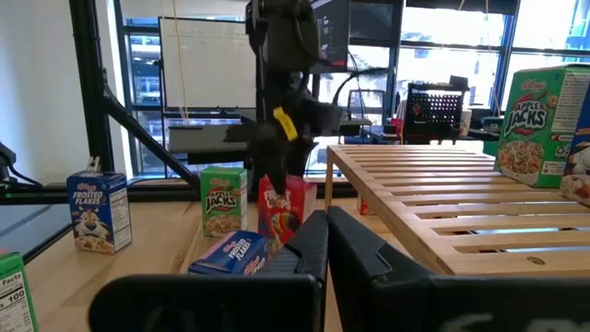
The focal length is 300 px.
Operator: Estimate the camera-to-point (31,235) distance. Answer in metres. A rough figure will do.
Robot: about 0.5 meters
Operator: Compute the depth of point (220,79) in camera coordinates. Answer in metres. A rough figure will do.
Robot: about 3.1 meters
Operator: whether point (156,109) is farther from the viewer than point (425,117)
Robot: yes
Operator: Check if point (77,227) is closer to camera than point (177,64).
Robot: yes
